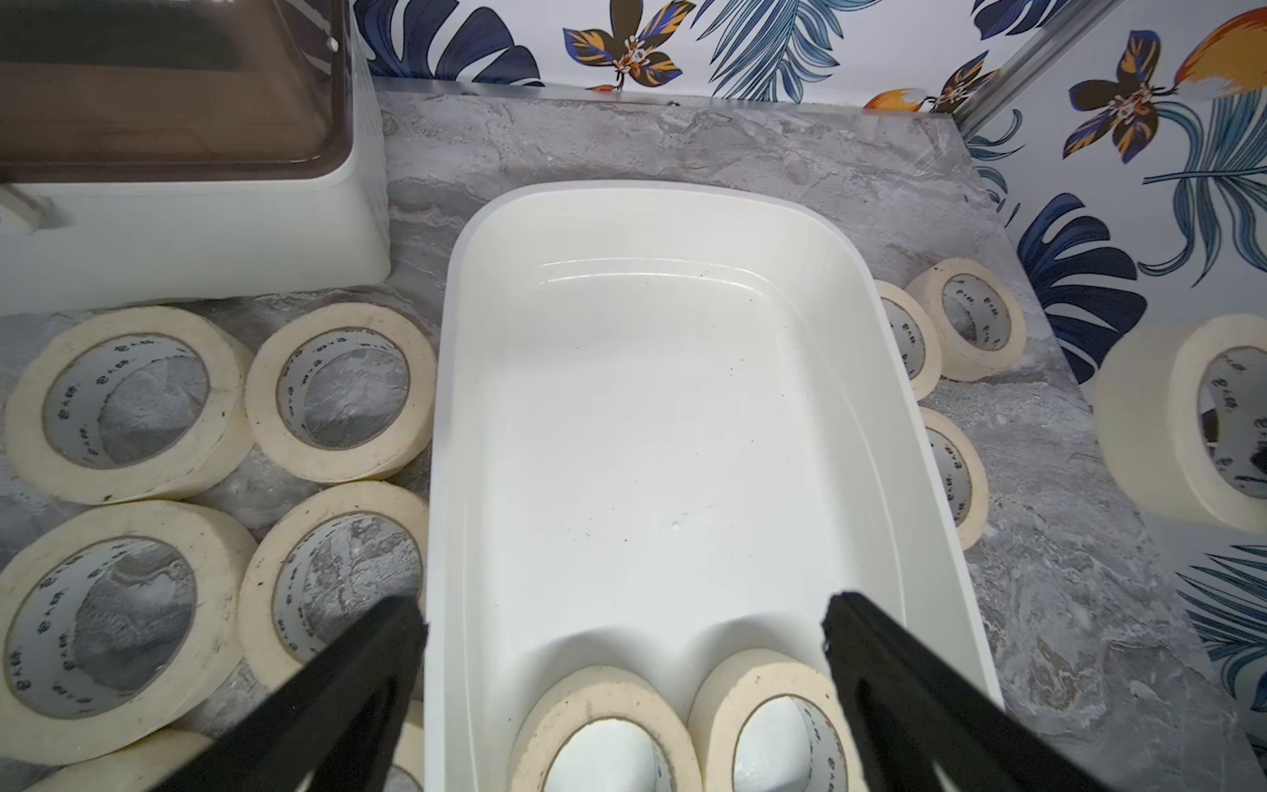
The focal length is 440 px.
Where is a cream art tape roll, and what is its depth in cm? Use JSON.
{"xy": [121, 334], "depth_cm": 27.8}
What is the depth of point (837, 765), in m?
0.29
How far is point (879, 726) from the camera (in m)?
0.08
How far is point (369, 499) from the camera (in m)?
0.28
